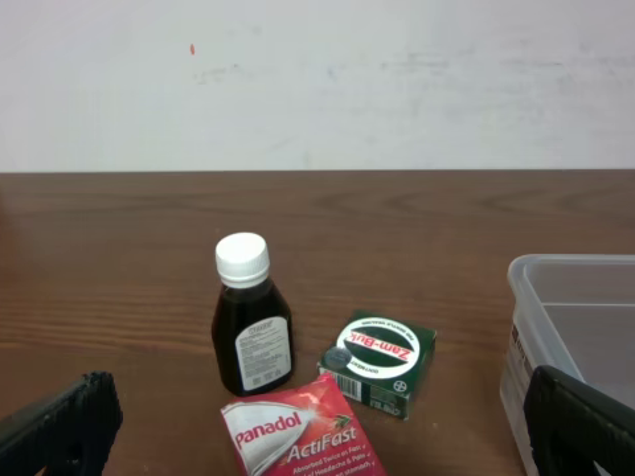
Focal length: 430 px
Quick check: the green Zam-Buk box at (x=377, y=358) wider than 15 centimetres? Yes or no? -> no
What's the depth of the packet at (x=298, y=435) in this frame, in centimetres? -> 22.7 centimetres
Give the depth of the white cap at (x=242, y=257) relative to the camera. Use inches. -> 9.6 inches
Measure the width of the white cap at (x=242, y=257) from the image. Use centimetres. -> 2.9 centimetres
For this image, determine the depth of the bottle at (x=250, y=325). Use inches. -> 10.1 inches
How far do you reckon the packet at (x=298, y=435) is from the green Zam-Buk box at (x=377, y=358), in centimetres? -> 7.9 centimetres
